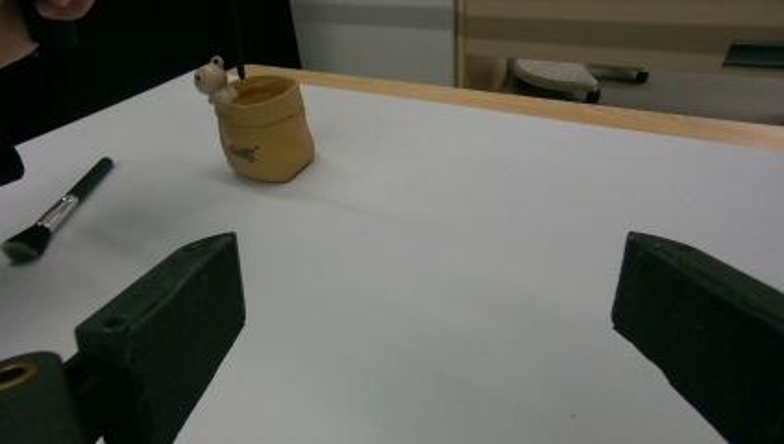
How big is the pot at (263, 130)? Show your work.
True size ≈ 10.5 cm
Opposite edges: (250, 76), (277, 182)
Size in pixels = √((277 − 250)² + (182 − 76)²) = 109 px
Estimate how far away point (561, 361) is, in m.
0.208
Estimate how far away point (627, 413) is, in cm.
18.5
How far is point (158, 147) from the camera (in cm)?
45.6
